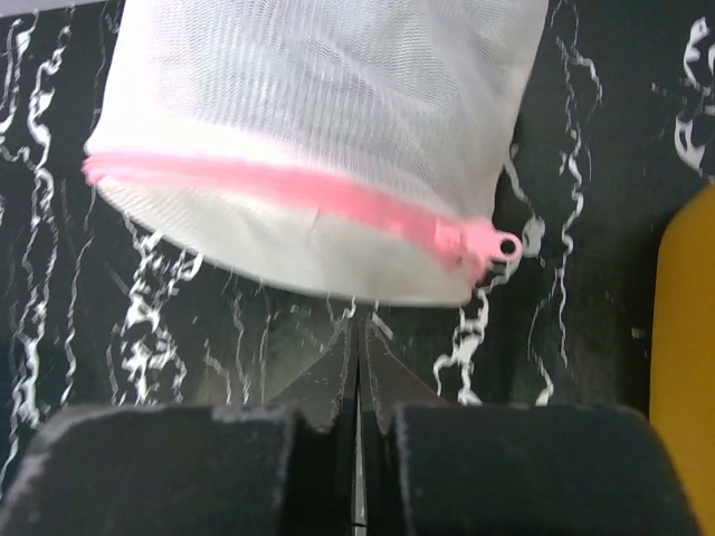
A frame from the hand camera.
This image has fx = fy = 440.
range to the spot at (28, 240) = 33.7 centimeters
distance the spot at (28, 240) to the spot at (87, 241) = 5.9 centimeters
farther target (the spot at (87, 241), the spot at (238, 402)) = the spot at (87, 241)
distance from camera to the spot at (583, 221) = 23.2 centimeters
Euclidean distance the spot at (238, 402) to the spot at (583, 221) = 22.9 centimeters
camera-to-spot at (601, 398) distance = 22.2 centimeters
